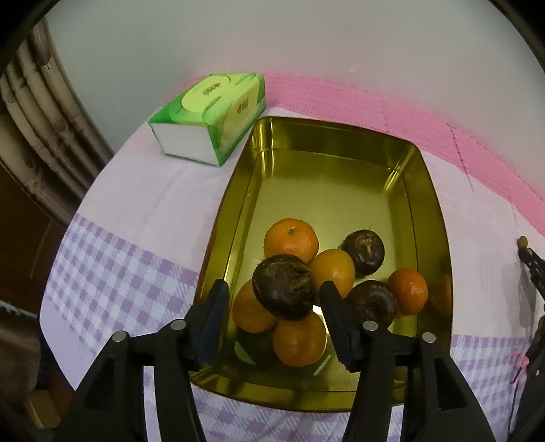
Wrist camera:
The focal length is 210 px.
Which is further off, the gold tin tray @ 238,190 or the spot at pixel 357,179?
the spot at pixel 357,179
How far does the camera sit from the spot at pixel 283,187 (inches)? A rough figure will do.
8 inches
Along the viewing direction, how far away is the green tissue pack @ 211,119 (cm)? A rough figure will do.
18 centimeters
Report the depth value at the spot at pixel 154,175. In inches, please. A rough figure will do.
9 inches
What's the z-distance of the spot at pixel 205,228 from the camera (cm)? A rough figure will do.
19 centimeters
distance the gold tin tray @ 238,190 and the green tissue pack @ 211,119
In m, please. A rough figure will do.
0.08 meters
